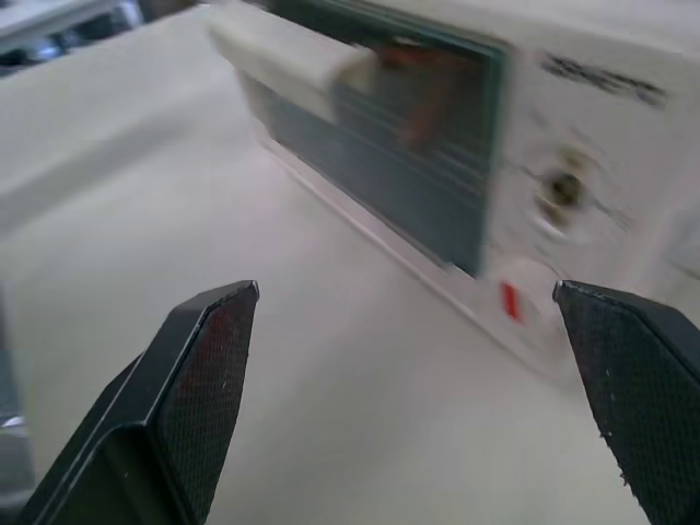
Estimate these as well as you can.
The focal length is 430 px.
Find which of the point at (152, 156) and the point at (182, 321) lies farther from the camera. point at (152, 156)
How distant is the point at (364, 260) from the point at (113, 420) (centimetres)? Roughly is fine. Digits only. 27
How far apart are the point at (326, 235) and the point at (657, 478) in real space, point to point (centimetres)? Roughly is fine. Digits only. 29
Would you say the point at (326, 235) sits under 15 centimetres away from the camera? nope
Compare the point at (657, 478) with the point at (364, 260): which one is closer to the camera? point at (657, 478)
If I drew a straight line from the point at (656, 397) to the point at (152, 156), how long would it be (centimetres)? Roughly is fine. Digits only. 49
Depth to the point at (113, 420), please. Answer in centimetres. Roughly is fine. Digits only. 6
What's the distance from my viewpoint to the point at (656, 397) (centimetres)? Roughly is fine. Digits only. 7
